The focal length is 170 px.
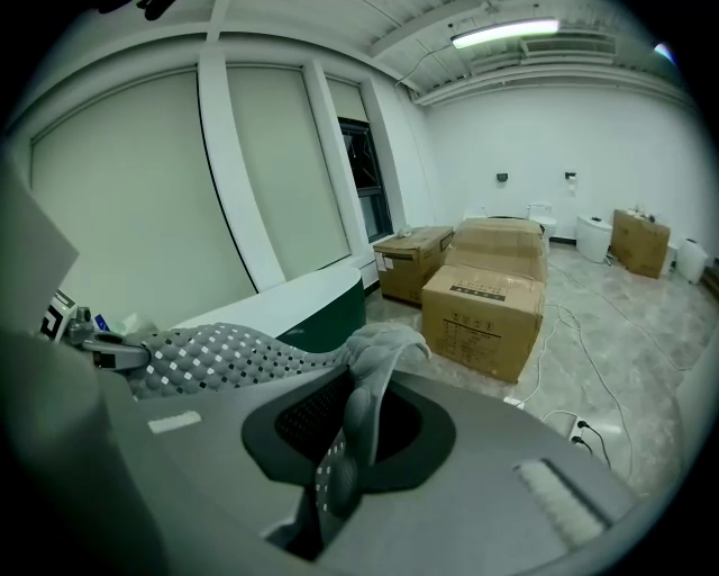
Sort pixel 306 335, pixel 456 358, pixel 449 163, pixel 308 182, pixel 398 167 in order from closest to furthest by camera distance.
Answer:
pixel 306 335 < pixel 456 358 < pixel 308 182 < pixel 398 167 < pixel 449 163

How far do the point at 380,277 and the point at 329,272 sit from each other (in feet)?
1.660

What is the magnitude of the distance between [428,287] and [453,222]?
2.511 meters

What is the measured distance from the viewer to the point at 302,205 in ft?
4.352

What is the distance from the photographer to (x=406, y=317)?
131.6cm

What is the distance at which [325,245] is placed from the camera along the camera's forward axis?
1540 millimetres

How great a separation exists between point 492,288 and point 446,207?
8.462ft

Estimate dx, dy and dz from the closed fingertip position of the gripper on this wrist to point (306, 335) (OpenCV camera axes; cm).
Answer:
(-19.8, 16.0, 55.6)

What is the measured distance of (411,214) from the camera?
204.4 centimetres

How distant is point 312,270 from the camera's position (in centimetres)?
149.5

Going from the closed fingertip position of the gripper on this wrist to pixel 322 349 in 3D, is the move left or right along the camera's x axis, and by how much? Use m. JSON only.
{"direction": "left", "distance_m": 0.150}

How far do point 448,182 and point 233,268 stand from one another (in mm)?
3179

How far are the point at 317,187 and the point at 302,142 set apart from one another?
0.432 m

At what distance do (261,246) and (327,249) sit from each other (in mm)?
641

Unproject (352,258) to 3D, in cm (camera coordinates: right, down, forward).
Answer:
(-3.9, -25.0, 164.9)

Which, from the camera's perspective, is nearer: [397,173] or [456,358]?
[456,358]

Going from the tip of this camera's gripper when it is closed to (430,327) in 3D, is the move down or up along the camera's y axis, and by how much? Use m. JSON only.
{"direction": "down", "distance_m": 0.189}

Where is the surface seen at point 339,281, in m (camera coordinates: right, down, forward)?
(-0.115, -0.013, 1.187)

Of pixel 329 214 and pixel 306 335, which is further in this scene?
pixel 329 214

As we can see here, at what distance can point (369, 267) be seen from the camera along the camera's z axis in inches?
67.48

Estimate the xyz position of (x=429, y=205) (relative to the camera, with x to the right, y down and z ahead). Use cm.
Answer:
(110.5, -117.7, 230.1)

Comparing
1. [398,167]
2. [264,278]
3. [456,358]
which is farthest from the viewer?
[398,167]

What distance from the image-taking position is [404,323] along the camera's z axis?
1.255 metres

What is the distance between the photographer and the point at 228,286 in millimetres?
1066

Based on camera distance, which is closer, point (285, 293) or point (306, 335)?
point (306, 335)

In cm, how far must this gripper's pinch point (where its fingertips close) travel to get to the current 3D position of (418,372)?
94.7

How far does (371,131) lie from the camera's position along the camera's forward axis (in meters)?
1.654
